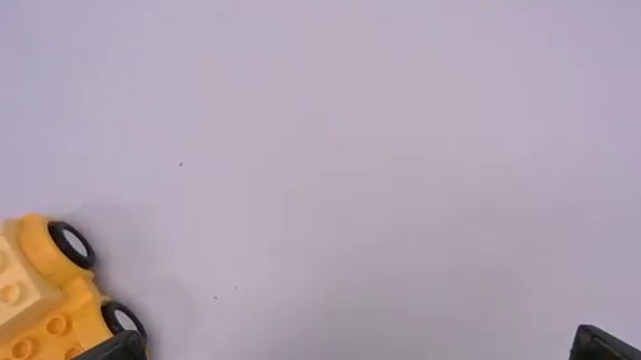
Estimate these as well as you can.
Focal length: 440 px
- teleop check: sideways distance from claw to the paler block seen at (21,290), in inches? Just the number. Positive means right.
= -5.3
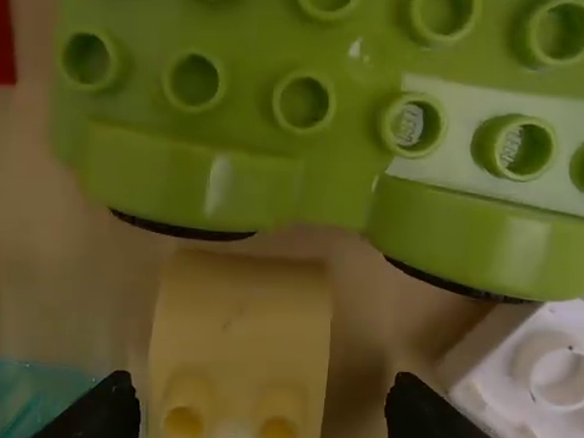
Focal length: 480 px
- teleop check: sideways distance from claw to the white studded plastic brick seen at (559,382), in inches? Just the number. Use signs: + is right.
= 2.3
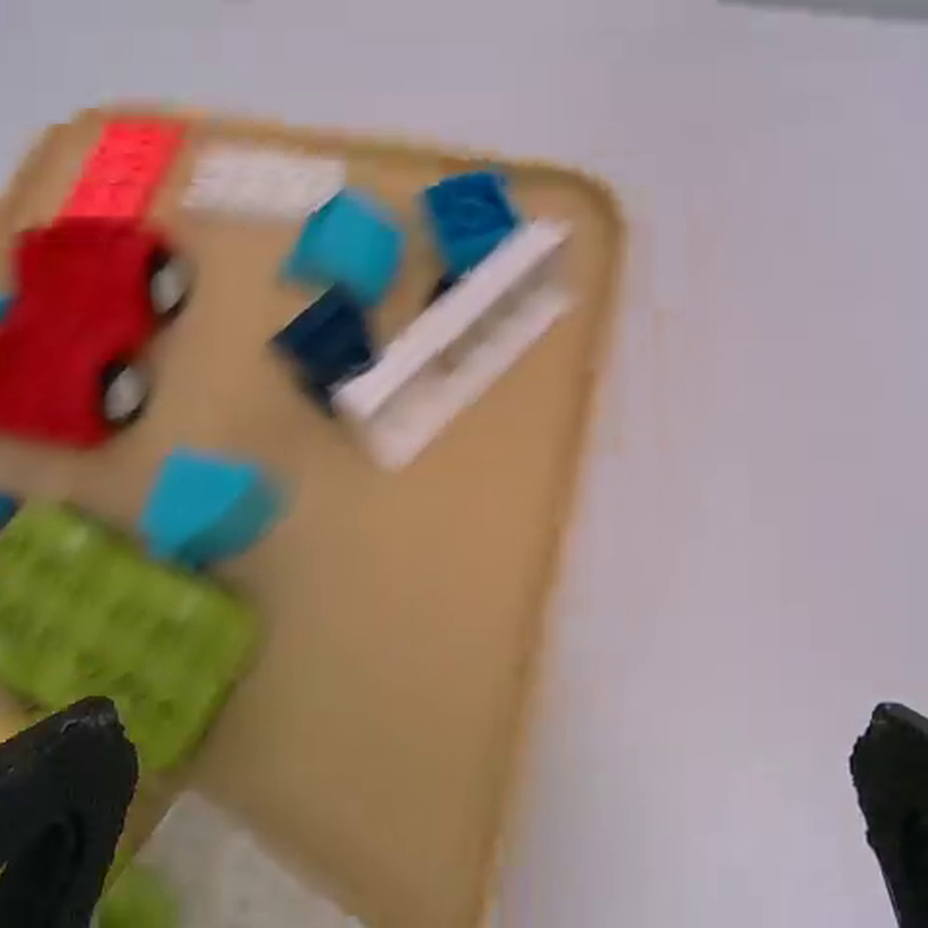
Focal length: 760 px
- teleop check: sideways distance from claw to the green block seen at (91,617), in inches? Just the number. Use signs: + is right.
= -4.9
